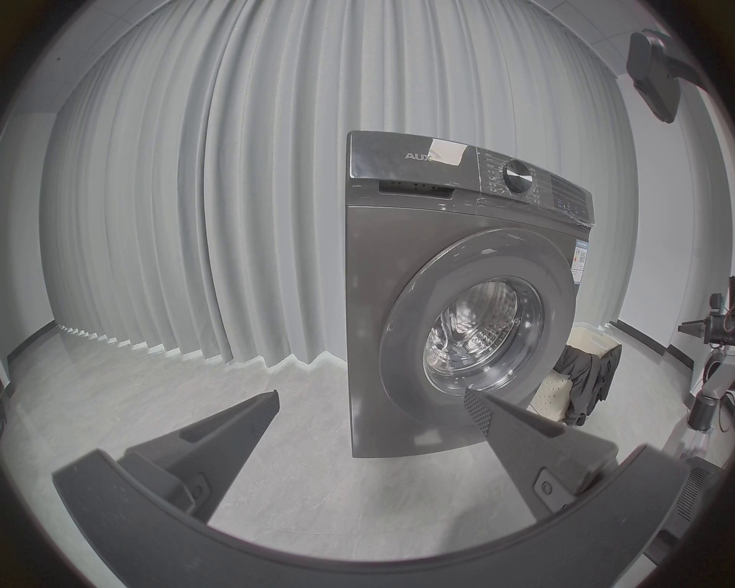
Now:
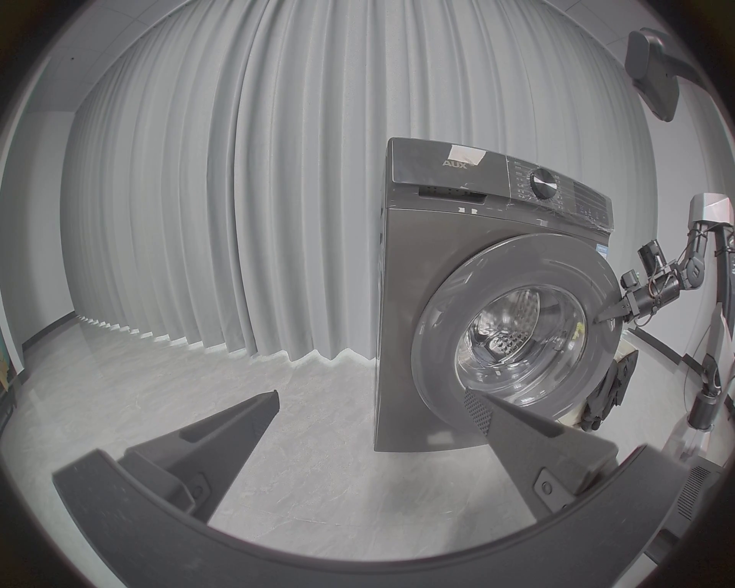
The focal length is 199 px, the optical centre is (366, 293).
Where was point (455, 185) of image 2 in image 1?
[420, 180]
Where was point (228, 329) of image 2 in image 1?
[203, 335]
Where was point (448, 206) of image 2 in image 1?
[415, 202]
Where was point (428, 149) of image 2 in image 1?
[389, 142]
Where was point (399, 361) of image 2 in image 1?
[368, 368]
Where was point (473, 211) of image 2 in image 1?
[441, 207]
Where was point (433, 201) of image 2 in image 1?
[395, 197]
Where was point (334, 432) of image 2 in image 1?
[312, 438]
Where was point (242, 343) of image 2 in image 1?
[217, 349]
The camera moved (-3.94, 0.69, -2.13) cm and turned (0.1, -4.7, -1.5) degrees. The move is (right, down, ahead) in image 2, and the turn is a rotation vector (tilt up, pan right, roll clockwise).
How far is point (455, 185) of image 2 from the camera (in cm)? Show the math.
In image 1: (420, 180)
Lens distortion: too large to triangulate
Estimated depth ≈ 28.4 cm
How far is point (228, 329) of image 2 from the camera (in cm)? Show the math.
In image 1: (203, 335)
Lens distortion: too large to triangulate
Estimated depth ≈ 95.6 cm
